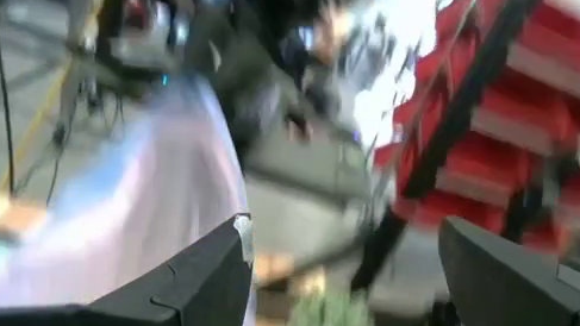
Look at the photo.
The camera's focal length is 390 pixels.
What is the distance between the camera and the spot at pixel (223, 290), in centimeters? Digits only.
8.0
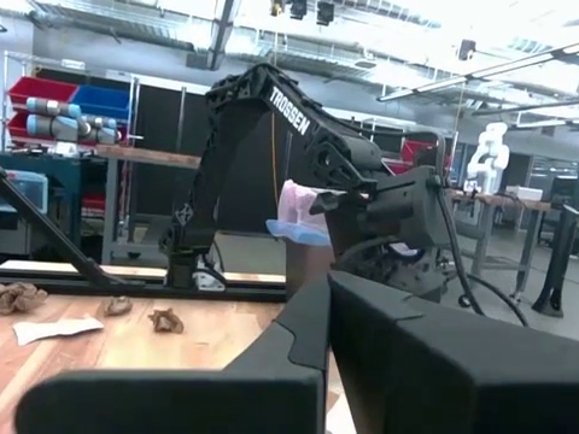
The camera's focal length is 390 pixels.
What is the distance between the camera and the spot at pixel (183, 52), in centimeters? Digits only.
547.8
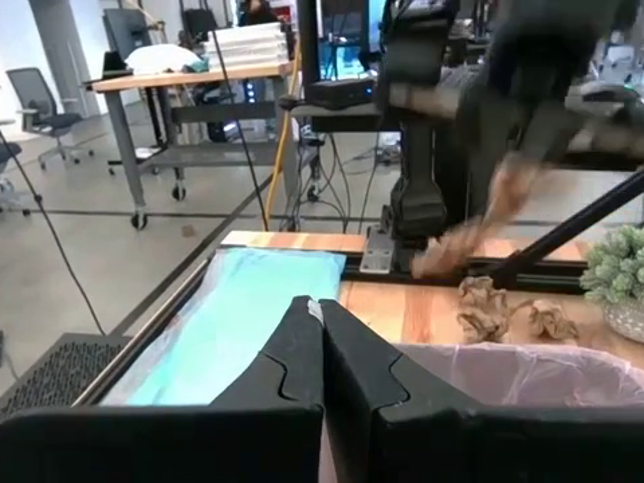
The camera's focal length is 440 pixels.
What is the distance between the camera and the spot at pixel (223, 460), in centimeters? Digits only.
3.5
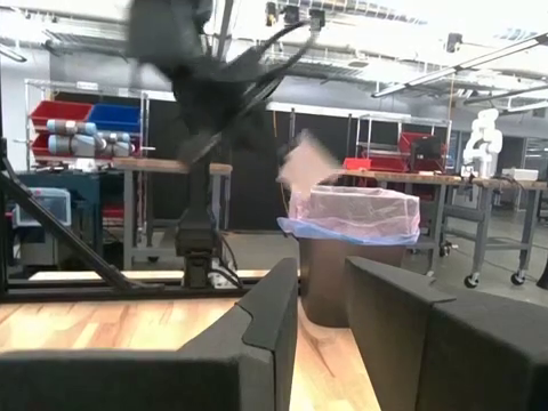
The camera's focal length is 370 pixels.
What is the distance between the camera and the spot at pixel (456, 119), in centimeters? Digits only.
558.9
